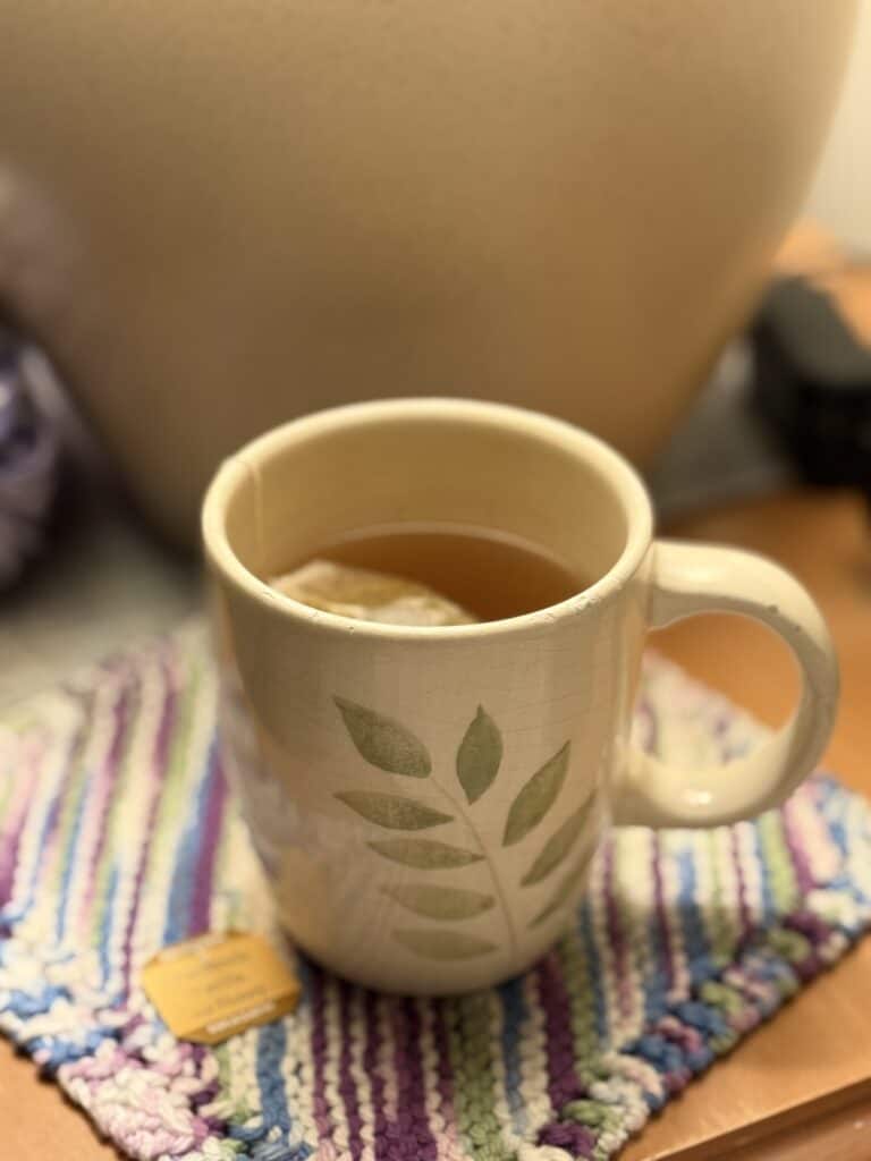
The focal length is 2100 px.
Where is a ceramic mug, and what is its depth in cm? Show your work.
Pixel: (464, 715)
Edge pixels: (426, 989), (500, 408)
Size in the image = √((500 − 426)² + (989 − 408)²) = 586 px
Real size ≈ 10.9 cm
Depth = focal length × real size ÷ size in the image = 2100 × 10.9 ÷ 586 = 39.1 cm
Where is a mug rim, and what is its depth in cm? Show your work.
Pixel: (441, 409)
Edge pixels: (201, 518), (650, 511)
Size in the image = √((650 − 201)² + (518 − 511)²) = 449 px
Real size ≈ 8.5 cm
Depth = focal length × real size ÷ size in the image = 2100 × 8.5 ÷ 449 = 39.8 cm
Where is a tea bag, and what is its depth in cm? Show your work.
Pixel: (370, 594)
Edge pixels: (272, 578), (474, 618)
Size in the image = √((474 − 272)² + (618 − 578)²) = 206 px
Real size ≈ 4.1 cm
Depth = focal length × real size ÷ size in the image = 2100 × 4.1 ÷ 206 = 41.8 cm
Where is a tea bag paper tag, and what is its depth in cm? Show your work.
Pixel: (220, 985)
Edge pixels: (145, 989), (298, 981)
Size in the image = √((298 − 145)² + (989 − 981)²) = 153 px
Real size ≈ 3.0 cm
Depth = focal length × real size ÷ size in the image = 2100 × 3.0 ÷ 153 = 41.2 cm
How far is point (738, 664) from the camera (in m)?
0.501
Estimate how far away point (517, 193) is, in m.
0.441
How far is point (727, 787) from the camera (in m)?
0.412
